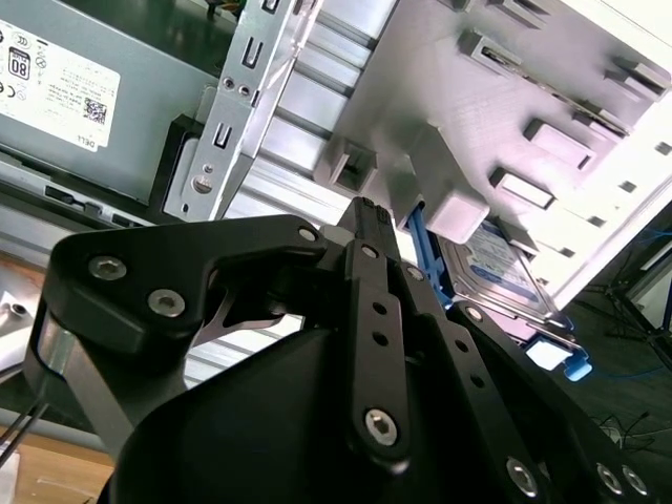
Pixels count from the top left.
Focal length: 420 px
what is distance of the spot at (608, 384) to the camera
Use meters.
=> 1.643m.
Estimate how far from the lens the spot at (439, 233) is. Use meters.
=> 0.240m.
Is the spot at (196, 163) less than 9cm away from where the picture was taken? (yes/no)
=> No.
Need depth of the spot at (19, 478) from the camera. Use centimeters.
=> 85.3cm.
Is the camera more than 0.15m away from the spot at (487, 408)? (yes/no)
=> No.
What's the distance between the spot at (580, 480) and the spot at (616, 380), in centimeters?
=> 193.9cm.
